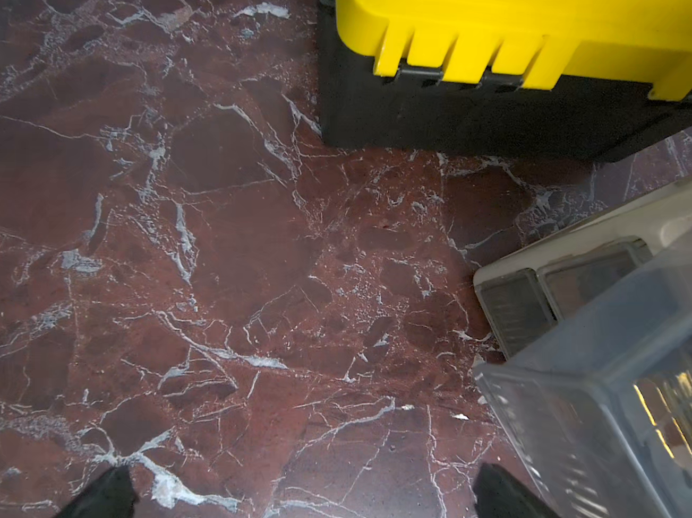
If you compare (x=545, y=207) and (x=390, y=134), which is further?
(x=545, y=207)

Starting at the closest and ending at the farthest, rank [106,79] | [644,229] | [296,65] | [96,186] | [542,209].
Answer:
[644,229] < [96,186] < [106,79] < [296,65] < [542,209]

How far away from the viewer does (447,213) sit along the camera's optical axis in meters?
0.369

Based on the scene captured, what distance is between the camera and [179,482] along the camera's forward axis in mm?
251

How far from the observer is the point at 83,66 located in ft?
0.996

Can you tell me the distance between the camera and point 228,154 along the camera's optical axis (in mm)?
322

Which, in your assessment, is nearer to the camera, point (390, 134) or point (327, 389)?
point (327, 389)

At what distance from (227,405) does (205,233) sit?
0.452 ft

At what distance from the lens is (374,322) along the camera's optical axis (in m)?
0.323

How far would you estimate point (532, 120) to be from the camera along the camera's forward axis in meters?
0.318

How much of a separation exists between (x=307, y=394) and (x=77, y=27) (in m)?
0.375

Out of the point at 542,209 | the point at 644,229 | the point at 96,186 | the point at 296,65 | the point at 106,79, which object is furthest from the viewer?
the point at 542,209

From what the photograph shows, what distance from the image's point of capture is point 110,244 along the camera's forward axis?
276mm

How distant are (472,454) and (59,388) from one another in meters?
0.343

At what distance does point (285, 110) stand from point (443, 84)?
0.534 feet

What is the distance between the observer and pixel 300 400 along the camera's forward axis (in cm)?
29.0

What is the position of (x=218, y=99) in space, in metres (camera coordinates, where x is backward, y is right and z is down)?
(-0.331, -0.122, -0.141)

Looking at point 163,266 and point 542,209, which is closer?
point 163,266

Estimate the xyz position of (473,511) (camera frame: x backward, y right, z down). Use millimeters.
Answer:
(-308, 106, 202)

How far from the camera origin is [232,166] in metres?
0.320

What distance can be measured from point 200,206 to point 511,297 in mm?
271

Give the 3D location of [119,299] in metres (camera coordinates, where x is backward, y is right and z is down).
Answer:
(-0.268, -0.185, 0.031)

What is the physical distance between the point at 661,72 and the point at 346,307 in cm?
26.1
